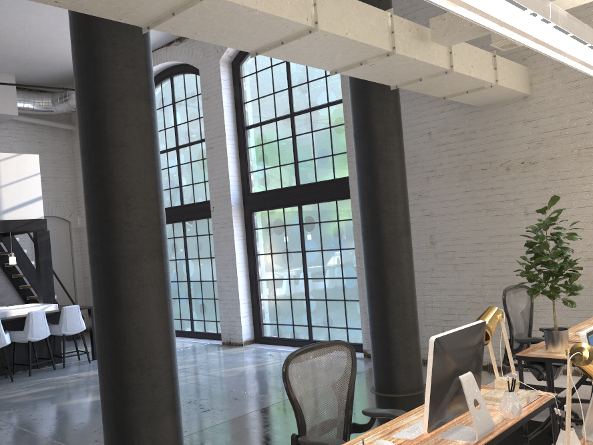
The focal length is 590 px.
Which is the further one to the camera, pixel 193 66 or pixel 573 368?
pixel 193 66

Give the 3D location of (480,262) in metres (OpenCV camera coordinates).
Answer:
(2.13, 0.46, 6.84)

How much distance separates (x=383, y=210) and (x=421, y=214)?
56.7 inches

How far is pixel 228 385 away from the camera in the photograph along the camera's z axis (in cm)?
702

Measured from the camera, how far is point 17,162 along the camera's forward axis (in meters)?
9.89

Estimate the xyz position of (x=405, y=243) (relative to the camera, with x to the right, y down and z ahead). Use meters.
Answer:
(1.12, 0.22, 6.11)

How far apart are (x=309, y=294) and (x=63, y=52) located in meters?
6.35

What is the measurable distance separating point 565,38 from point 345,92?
552 cm

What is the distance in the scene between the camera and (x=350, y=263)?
8.54 m

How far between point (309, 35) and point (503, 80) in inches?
108

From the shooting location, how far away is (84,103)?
3881 millimetres

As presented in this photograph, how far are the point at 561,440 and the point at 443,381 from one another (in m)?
0.50

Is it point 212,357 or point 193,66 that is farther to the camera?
point 193,66

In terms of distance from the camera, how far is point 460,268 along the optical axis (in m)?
7.02

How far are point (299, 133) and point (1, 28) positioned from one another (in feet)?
16.6

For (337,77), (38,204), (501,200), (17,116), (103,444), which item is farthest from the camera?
(17,116)

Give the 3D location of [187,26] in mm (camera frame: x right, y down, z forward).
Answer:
(-659, -1182, 3612)

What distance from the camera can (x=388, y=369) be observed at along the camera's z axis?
605 cm

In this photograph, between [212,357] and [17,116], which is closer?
[212,357]

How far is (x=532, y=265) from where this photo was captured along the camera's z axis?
159 inches

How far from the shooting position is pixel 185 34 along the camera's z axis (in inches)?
148

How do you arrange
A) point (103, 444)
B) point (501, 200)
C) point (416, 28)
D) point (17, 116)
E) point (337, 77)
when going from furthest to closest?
point (17, 116) > point (337, 77) > point (501, 200) > point (103, 444) > point (416, 28)

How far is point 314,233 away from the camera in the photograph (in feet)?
29.5
